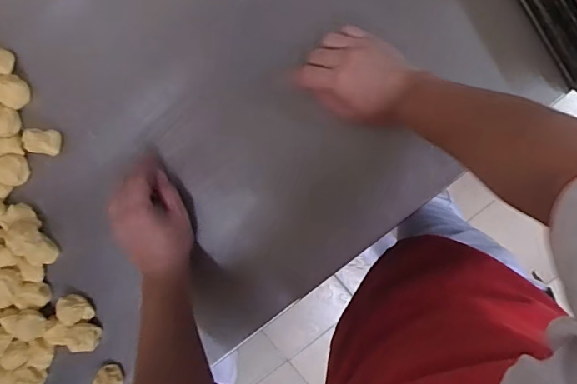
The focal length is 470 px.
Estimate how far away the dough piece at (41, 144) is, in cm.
60.5
